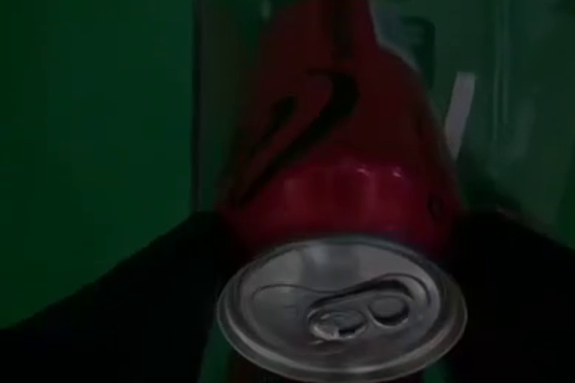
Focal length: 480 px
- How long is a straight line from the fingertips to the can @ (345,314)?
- 1.8 cm
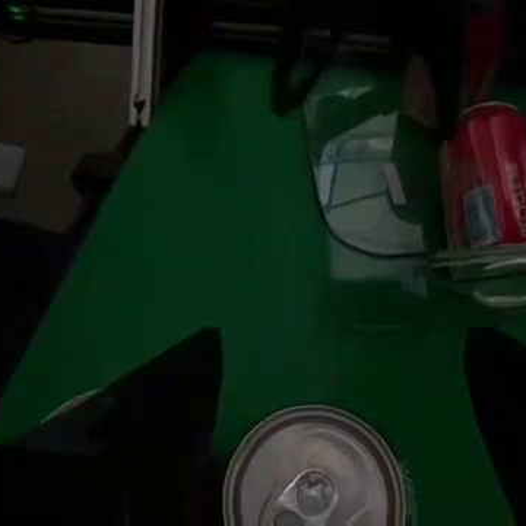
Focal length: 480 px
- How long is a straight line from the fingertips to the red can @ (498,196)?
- 21.0 cm
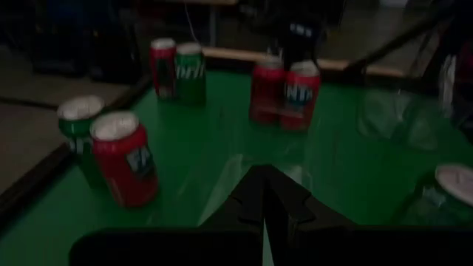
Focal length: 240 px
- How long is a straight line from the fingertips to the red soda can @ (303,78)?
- 35.3 cm
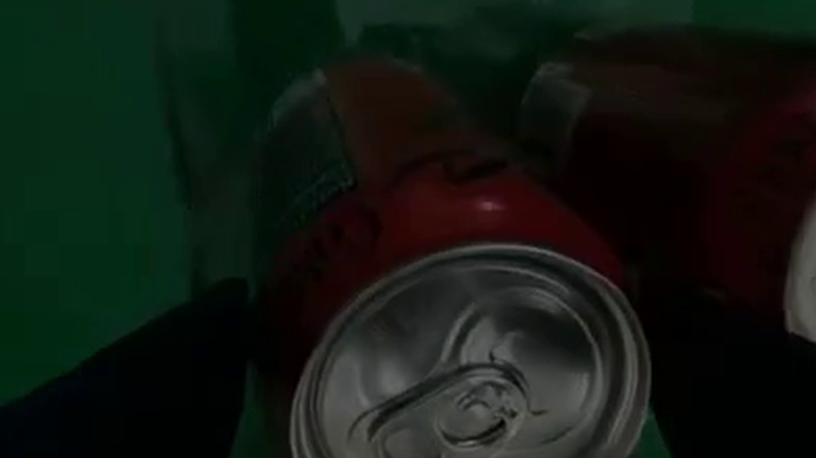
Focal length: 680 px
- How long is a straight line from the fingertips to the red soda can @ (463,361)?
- 1.2 cm
